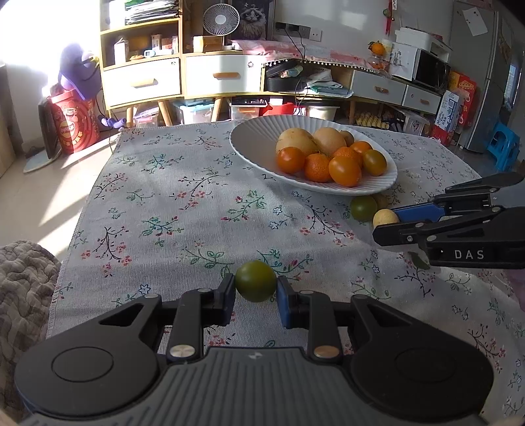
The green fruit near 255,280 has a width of 2 centimetres.
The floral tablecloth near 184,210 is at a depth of 18 centimetres.
